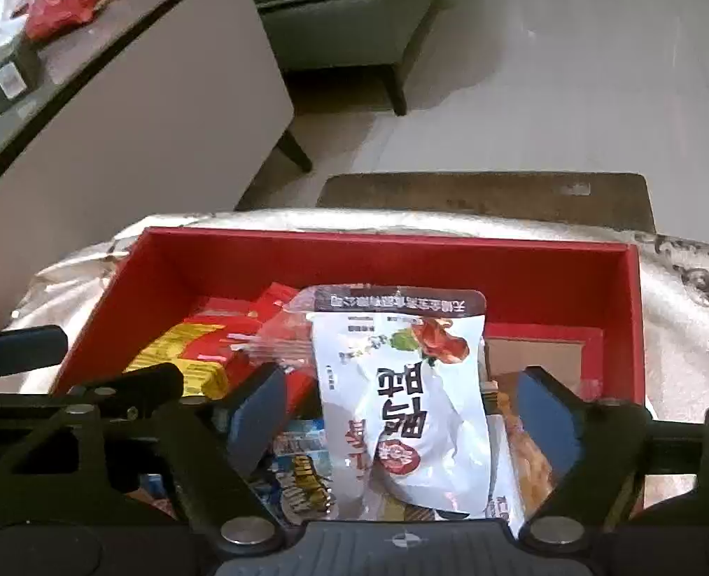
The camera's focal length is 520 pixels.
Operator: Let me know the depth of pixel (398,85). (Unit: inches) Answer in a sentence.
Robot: Pixel (398,85) has a depth from the camera of 34.0 in.
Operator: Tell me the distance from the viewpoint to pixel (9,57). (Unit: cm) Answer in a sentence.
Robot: The camera is separated from pixel (9,57) by 37.7 cm.
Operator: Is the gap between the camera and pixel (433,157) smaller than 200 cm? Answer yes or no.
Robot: yes
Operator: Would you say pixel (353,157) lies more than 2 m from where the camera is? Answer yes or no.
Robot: no
